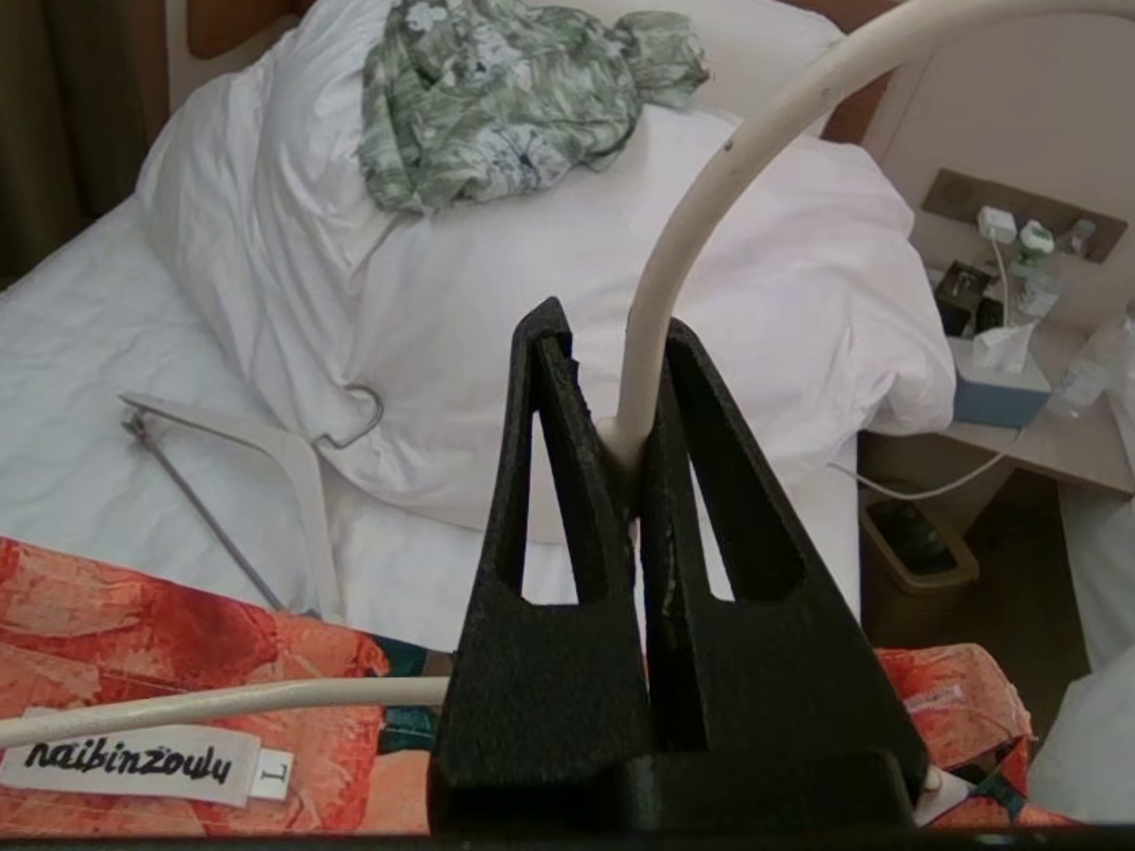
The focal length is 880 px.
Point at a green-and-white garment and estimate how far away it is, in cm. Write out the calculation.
Location: (499, 92)
Opposite edges: (363, 63), (627, 141)
Apparent span = sqrt((627 - 363)^2 + (141 - 63)^2) = 275 px
Real span: about 31.1 cm
Distance = focal length * real span / apparent span = 880 * 31.1 / 275 = 99.5 cm
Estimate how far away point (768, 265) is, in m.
1.06
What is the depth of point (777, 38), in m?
1.33
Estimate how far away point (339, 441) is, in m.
1.02
